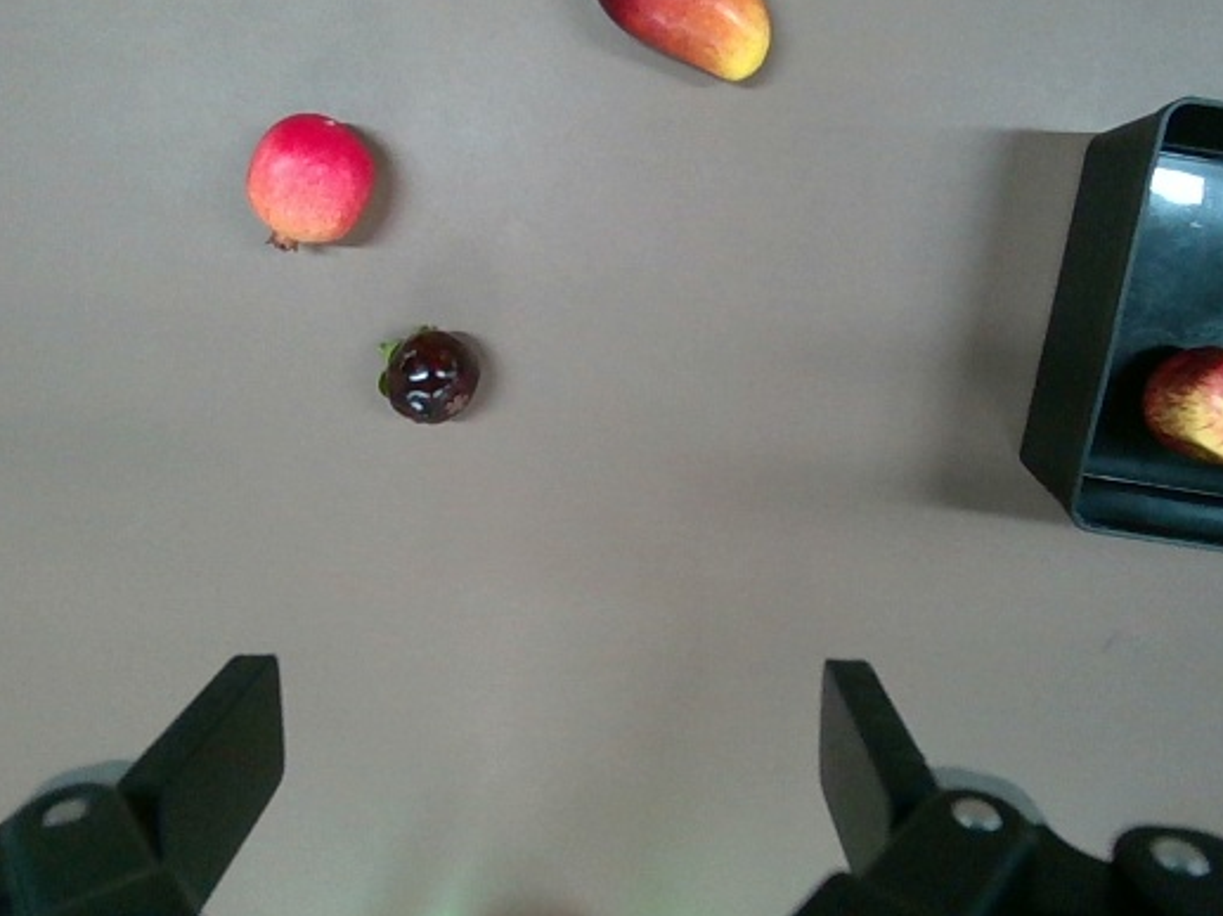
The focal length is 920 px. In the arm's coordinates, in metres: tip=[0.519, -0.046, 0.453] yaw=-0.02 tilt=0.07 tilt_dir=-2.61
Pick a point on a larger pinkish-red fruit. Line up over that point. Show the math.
Larger pinkish-red fruit: at (308, 185)
Where the gripper would land: (631, 370)
Gap right in the image ≈ -0.187 m
Gap up in the image ≈ 0.122 m
Image right, in the arm's axes = (cos(yaw), sin(yaw)) = (cos(-0.02), sin(-0.02)) = (1.000, -0.020)
Image up, in the arm's axes = (-sin(yaw), cos(yaw)) = (0.020, 1.000)
Move = gap right × image right + gap up × image up = -0.187 × (1.000, -0.020) + 0.122 × (0.020, 1.000) = (-0.185, 0.126) m
New position = tip + move = (0.519, -0.046) + (-0.185, 0.126) = (0.334, 0.080) m
Length of the move = √((-0.185)² + 0.126²) = 0.224 m
Lined up to begin with (within 0.02 m)? 0.224 ≥ 0.02, so no
